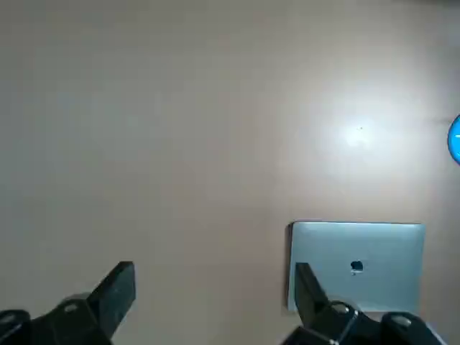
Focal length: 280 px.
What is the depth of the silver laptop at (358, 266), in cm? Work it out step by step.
Physical size ≈ 30.3 cm
Edges: (290, 265), (421, 268)
Apparent size = √((421 - 290)² + (268 - 265)²) = 131 px
Depth = focal length · physical size / apparent size = 280 · 30.3 / 131 = 64.8 cm
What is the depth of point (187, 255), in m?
0.625
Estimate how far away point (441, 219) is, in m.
0.631
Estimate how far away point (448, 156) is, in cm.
61.7
